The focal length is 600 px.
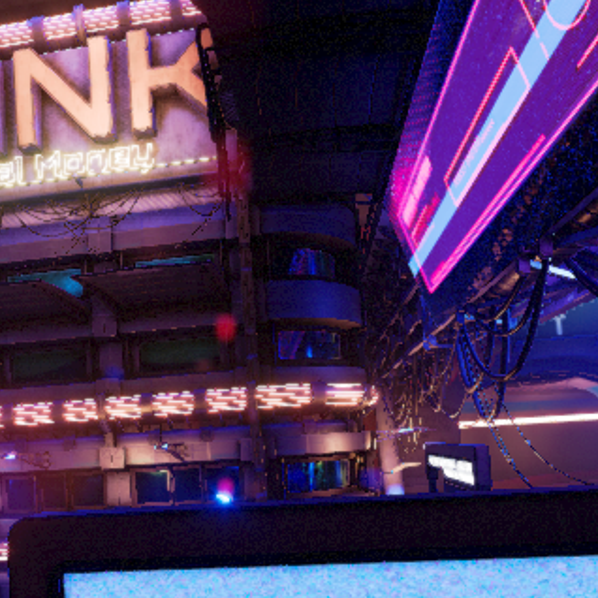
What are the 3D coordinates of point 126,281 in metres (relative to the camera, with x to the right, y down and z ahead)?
(-5.22, -0.45, 18.02)

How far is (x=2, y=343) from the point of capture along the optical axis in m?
21.0

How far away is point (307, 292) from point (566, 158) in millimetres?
12626

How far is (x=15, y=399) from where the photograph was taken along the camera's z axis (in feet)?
67.4

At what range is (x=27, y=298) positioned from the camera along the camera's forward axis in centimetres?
1878

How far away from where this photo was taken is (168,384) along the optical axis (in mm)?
20539

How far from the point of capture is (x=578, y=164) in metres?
9.28

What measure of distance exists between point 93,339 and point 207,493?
6.97 meters

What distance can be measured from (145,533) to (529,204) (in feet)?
31.3

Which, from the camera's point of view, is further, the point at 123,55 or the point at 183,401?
the point at 123,55

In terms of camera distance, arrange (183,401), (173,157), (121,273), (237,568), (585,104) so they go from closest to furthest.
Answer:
(237,568), (585,104), (121,273), (183,401), (173,157)

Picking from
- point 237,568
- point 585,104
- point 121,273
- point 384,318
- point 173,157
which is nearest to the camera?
point 237,568

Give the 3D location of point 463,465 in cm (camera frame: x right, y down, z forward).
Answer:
(335, 350, 1248)

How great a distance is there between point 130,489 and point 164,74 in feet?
46.1

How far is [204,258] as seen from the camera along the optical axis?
22.3 m

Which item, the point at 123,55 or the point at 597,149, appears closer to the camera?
the point at 597,149

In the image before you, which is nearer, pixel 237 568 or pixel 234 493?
pixel 237 568

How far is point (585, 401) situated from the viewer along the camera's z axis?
261 feet

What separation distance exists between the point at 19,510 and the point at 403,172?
56.2 feet

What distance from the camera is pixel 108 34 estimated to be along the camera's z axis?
23.1 metres

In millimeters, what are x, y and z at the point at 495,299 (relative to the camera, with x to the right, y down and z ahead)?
(4670, 193, 15613)

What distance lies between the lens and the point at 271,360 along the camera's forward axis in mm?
21176

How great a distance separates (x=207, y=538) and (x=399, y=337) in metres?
25.2
